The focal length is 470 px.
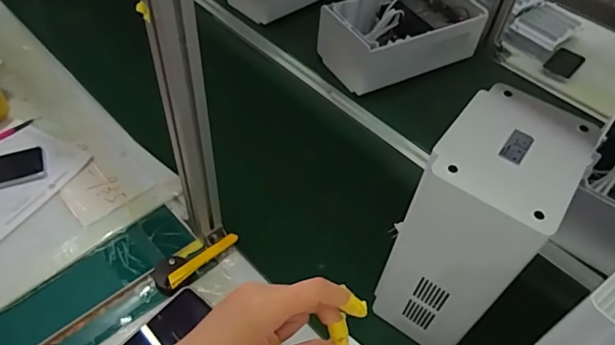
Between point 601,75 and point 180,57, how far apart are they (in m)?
1.108

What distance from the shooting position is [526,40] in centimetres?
124.7

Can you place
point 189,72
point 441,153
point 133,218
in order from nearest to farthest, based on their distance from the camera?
1. point 441,153
2. point 189,72
3. point 133,218

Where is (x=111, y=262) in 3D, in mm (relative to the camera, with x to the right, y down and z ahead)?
(-328, 150, 782)

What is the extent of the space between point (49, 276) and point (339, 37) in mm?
794

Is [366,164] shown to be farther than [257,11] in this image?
No

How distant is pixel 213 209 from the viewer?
2.501 ft

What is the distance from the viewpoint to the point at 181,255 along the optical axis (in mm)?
789

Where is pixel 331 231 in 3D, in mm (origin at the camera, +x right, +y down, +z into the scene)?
(48, 119, 951)

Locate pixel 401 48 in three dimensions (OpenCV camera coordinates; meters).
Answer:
(0.207, -0.272, 1.047)

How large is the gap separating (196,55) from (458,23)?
76.4 cm

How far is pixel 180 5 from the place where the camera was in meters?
0.490

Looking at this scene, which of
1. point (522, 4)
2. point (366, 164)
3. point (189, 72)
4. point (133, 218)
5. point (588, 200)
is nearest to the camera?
point (189, 72)

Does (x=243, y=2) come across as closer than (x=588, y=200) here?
No

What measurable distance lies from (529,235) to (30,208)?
801 millimetres

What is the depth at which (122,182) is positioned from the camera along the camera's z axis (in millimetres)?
872

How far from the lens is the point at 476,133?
535mm

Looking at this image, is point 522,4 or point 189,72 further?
point 522,4

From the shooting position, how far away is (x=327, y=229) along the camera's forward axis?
95.1cm

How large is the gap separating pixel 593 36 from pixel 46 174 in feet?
4.523

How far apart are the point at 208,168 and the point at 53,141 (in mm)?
430

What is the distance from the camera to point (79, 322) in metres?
0.709

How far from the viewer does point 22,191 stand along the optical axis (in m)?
0.858
